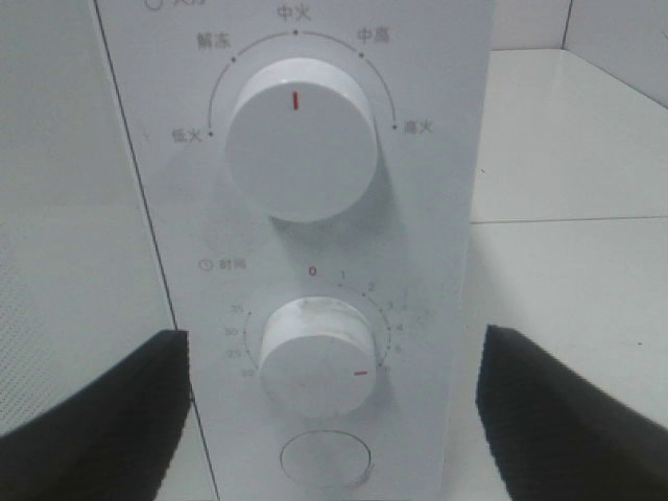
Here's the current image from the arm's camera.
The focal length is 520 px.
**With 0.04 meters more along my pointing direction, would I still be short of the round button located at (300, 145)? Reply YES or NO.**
NO

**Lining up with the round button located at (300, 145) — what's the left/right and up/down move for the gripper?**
0.008 meters to the left and 0.046 meters up

